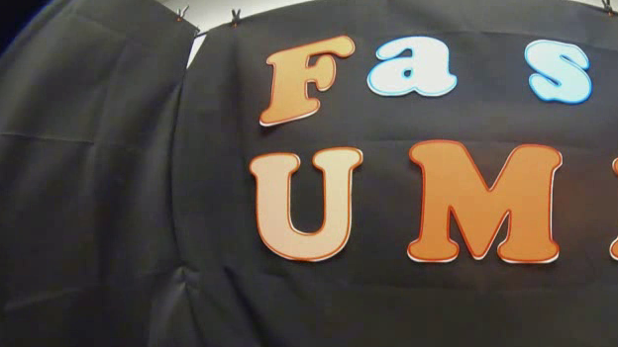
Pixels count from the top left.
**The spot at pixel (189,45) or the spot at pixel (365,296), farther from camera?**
The spot at pixel (189,45).

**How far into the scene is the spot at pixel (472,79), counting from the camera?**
667 mm.

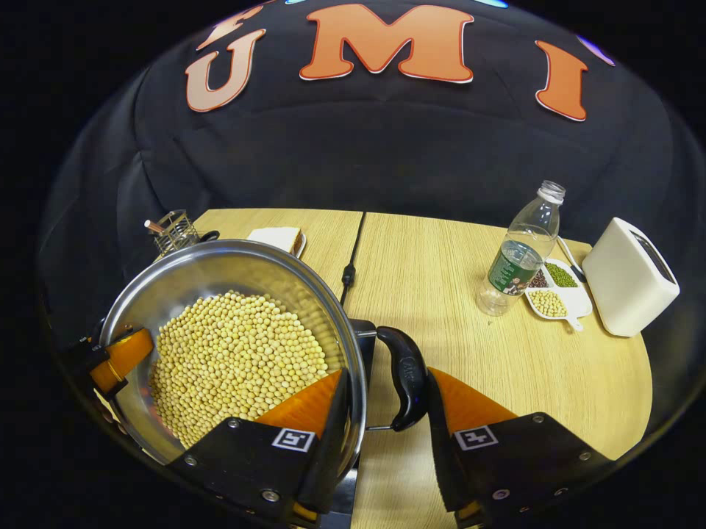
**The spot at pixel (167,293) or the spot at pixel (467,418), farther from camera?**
The spot at pixel (167,293).

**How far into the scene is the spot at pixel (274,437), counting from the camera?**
63 mm.

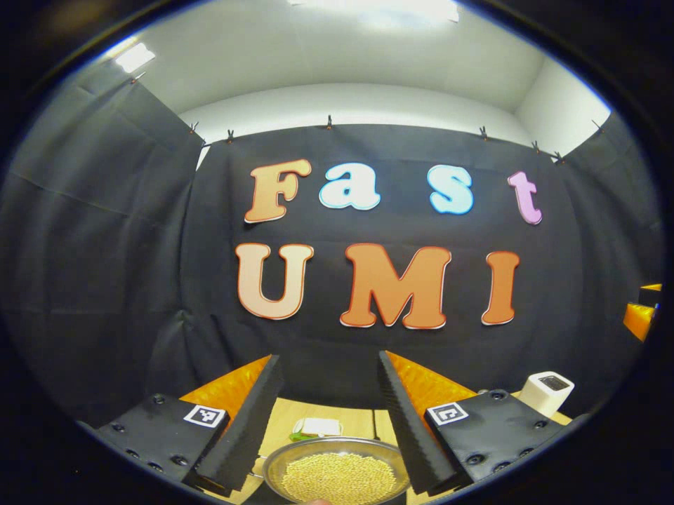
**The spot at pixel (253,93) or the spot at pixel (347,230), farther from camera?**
The spot at pixel (253,93).

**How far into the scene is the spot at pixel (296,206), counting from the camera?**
809 mm.

